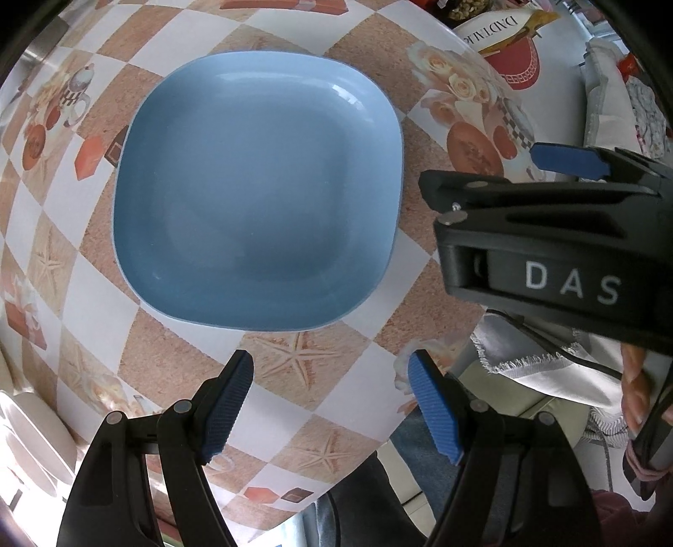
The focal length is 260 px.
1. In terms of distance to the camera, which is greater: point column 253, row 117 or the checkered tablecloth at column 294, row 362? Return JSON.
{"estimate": "checkered tablecloth at column 294, row 362"}
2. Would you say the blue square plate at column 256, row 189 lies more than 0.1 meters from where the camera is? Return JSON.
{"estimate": true}
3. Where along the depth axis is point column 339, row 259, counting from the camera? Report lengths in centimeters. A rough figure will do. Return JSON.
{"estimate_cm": 18}
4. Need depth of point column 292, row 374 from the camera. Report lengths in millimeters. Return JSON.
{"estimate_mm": 194}
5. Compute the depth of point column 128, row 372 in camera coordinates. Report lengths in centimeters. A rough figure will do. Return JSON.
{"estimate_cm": 17}
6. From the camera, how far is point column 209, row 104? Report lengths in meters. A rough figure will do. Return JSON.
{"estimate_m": 0.14}
